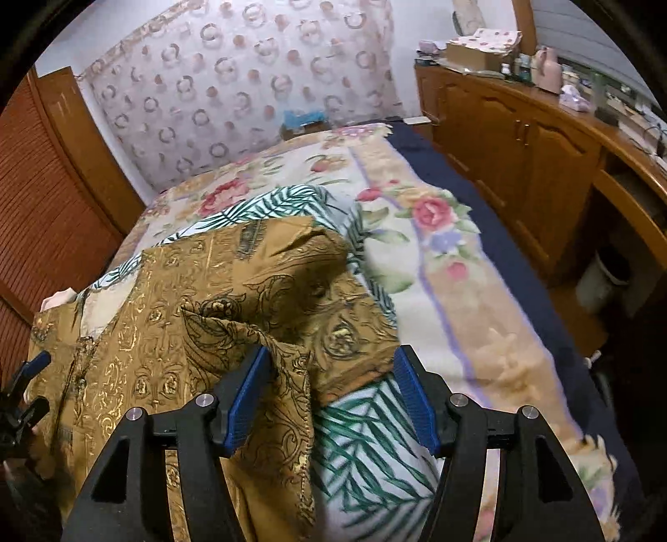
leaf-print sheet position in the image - 367,450
